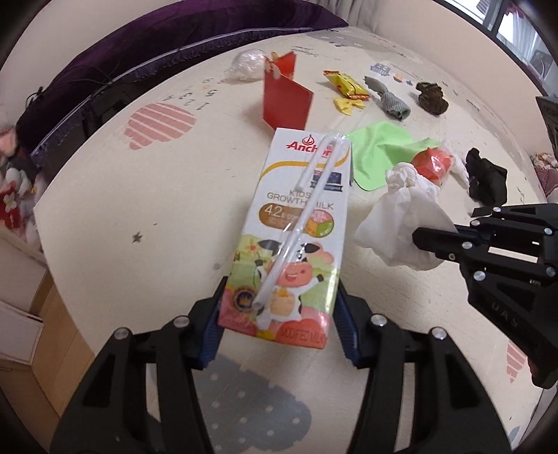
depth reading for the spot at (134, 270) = 175 mm
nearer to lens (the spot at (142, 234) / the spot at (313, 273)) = The spot at (313, 273)
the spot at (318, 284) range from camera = 89 mm
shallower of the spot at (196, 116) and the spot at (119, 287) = The spot at (119, 287)
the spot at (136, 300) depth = 163 mm
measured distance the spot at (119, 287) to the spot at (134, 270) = 27 mm
